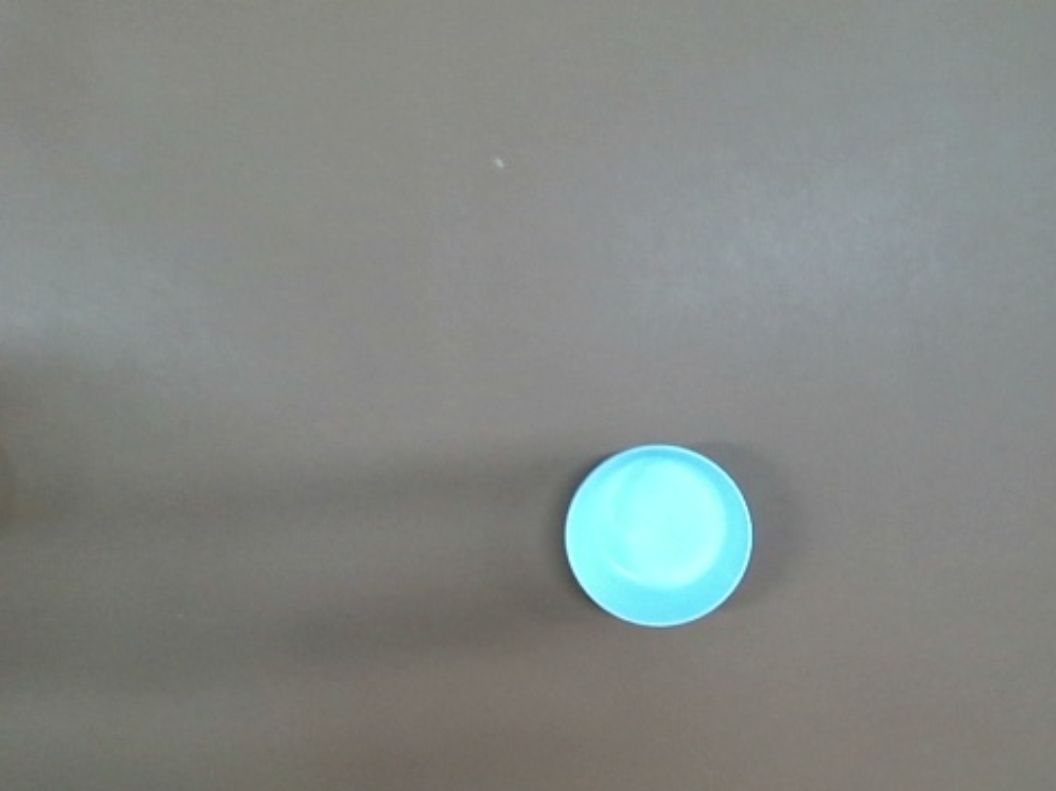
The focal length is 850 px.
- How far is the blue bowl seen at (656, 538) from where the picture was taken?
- Its depth is about 58.3 cm.
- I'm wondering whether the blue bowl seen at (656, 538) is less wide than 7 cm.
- No
